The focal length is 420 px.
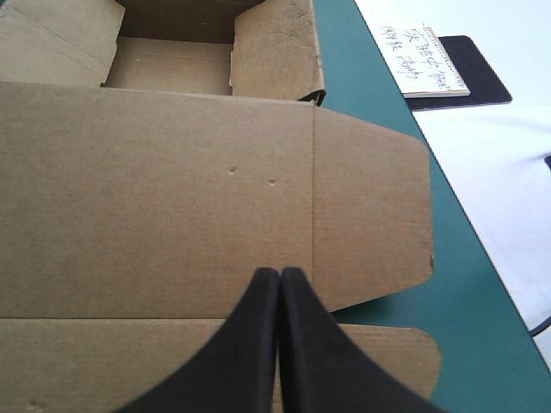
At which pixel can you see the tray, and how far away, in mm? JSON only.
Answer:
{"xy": [173, 64], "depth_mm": 523}

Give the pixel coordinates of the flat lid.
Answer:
(173, 197)

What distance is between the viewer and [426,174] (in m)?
0.359

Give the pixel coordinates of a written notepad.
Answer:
(426, 60)

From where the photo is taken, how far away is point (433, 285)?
395 millimetres

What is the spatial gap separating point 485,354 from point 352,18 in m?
0.471

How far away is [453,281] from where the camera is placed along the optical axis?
1.310 feet

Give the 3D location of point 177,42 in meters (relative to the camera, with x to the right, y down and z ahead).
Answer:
(-0.123, -0.184, 0.545)

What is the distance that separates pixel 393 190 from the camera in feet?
1.139

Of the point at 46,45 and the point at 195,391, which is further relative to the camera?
the point at 46,45

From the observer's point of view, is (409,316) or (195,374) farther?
(409,316)

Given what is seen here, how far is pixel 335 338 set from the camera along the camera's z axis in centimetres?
8.3

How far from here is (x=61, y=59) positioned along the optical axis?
0.412 meters

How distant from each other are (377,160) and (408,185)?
33 millimetres

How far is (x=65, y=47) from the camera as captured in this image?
419mm

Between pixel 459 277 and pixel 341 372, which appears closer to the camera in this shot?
pixel 341 372

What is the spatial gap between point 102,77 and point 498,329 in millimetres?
461

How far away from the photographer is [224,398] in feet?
0.201

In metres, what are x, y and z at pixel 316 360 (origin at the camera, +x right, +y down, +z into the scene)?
(0.007, 0.030, 0.075)

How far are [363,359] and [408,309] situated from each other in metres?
0.327
